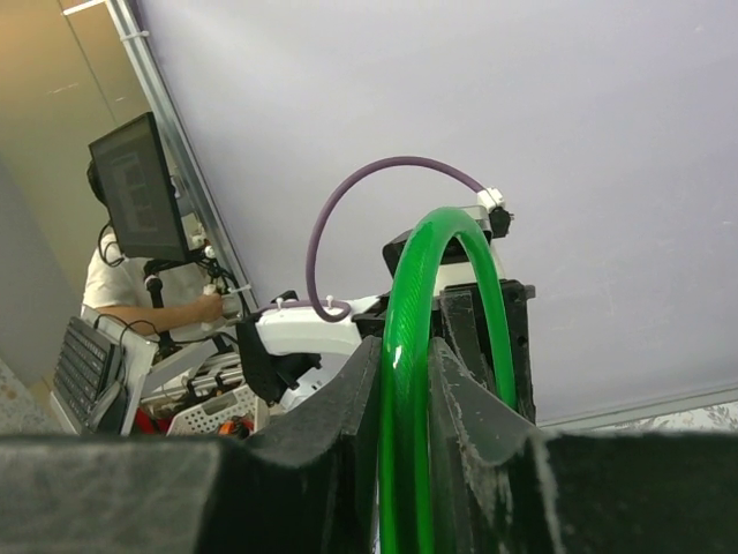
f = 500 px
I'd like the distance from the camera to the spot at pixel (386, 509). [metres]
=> 0.113 m.
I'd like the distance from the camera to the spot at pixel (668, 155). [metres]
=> 0.748 m.
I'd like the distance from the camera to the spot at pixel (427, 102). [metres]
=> 0.771 m.
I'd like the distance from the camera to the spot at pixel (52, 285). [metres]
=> 2.501 m.
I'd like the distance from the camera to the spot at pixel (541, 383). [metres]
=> 0.927 m.
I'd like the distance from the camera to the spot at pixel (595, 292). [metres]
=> 0.847 m.
